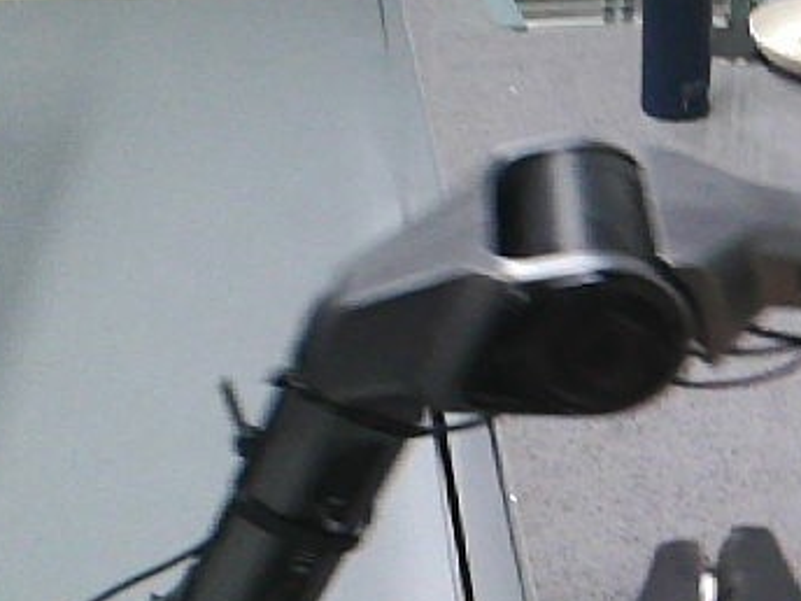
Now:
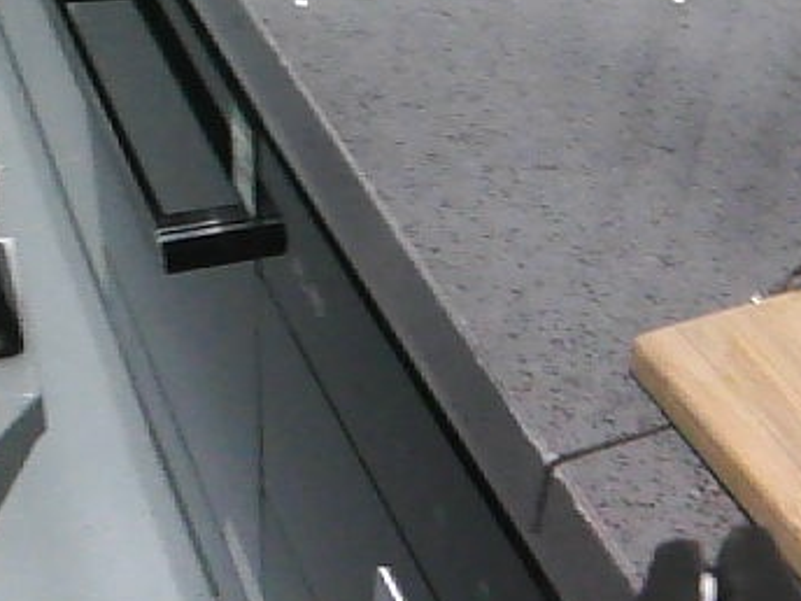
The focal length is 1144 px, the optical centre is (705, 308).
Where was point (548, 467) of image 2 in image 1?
out of view
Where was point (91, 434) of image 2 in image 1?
out of view
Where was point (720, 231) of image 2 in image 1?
out of view
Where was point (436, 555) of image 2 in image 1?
out of view
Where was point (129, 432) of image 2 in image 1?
out of view
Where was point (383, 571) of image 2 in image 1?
out of view
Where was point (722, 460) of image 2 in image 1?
out of view
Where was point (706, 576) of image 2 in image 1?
on the gripper
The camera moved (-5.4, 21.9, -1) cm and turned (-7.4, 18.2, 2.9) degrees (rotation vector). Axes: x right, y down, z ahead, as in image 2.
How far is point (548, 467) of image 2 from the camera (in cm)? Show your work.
In image 1: out of view, so can't triangulate
Depth ≈ 38.8 cm
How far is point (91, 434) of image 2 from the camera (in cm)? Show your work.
In image 1: out of view, so can't triangulate
Depth ≈ 139.7 cm
